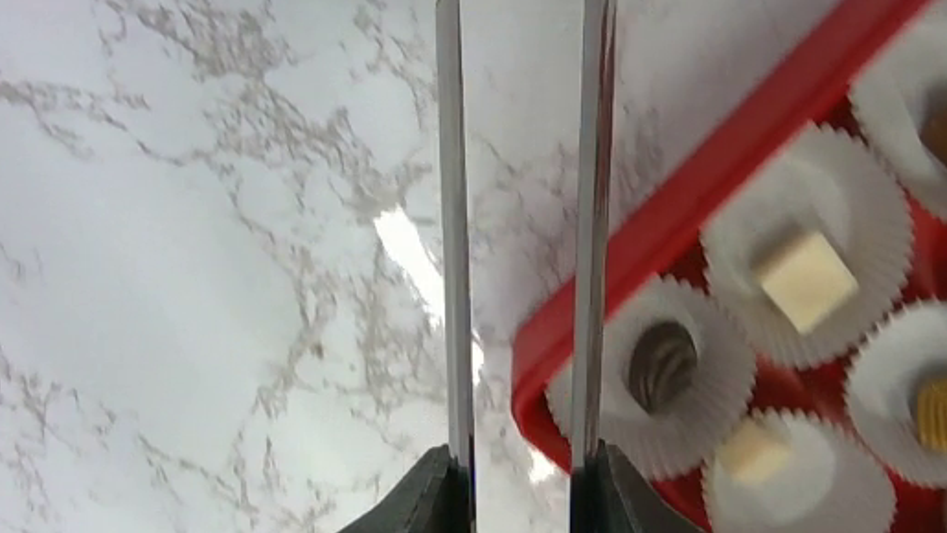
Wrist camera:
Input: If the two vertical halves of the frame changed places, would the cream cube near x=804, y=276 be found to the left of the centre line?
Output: yes
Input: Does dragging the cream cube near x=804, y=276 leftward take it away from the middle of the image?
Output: no
